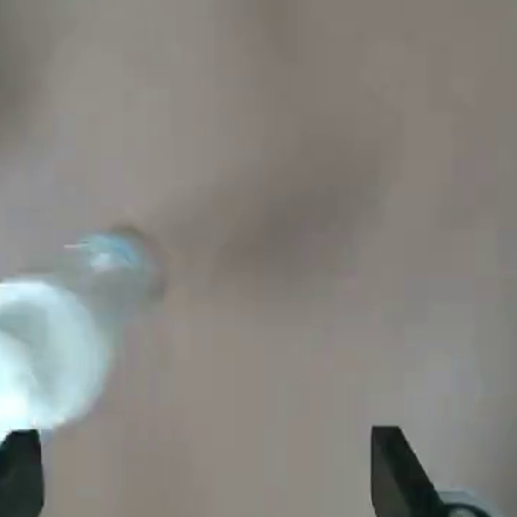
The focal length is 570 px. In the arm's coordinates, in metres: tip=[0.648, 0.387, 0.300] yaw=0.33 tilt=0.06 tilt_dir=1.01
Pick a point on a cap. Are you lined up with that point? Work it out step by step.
Cap: at (8, 378)
Spot straight below the gripper: (216, 272)
Error right in the image ≈ -0.089 m
Error up in the image ≈ -0.013 m
Image right, in the arm's axes = (cos(yaw), sin(yaw)) = (cos(0.33), sin(0.33)) = (0.946, 0.324)
Image up, in the arm's axes = (-sin(yaw), cos(yaw)) = (-0.324, 0.946)
Move = error right · image right + error up · image up = -0.089 · (0.946, 0.324) + (-0.013) · (-0.324, 0.946) = (-0.080, -0.041) m
Goal = tip + move = (0.648, 0.387) + (-0.080, -0.041) = (0.568, 0.346) m
Distance to move = √((-0.080)² + (-0.041)²) = 0.090 m
Lined up (within 0.02 m)? 0.090 ≥ 0.02, so no
